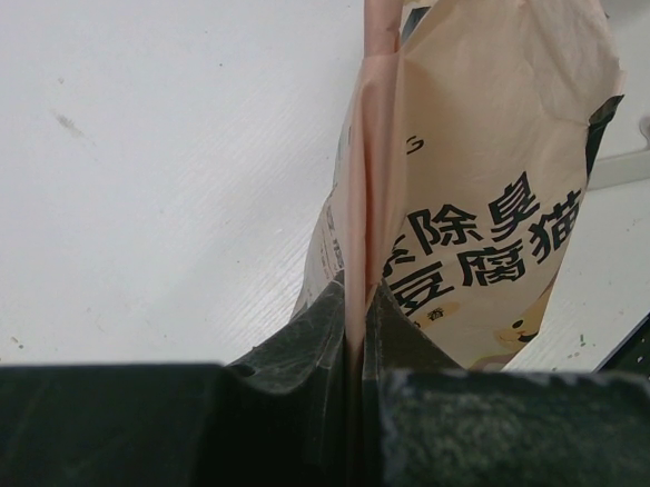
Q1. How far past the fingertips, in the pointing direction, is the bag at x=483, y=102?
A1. 3.7 centimeters from the fingertips.

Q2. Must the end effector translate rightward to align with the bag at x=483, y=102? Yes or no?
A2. yes

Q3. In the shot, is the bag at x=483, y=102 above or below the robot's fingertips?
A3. In the shot, the bag at x=483, y=102 is above the robot's fingertips.

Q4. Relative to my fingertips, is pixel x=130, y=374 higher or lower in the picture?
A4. Pixel x=130, y=374 is lower in the picture.

